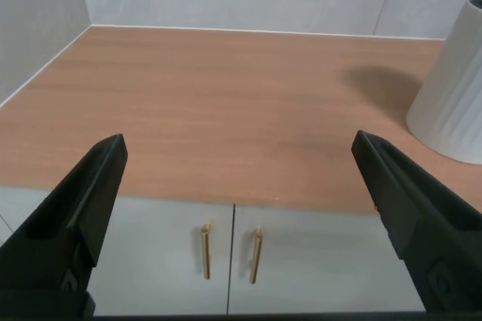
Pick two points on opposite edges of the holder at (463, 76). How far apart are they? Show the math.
Actual span ≈ 21.5 cm
Endpoints: (463, 5), (463, 161)
Span in the image = 161 - 5 = 156 px
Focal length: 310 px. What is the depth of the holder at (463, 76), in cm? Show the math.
Depth = focal length · actual span / span in the image = 310 · 21.5 / 156 = 42.7 cm
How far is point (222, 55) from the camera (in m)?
0.683
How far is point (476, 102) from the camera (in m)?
0.401
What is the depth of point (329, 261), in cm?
50.8
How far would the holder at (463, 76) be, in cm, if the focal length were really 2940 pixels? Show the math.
Depth = focal length · actual span / span in the image = 2940 · 21.5 / 156 = 405.2 cm
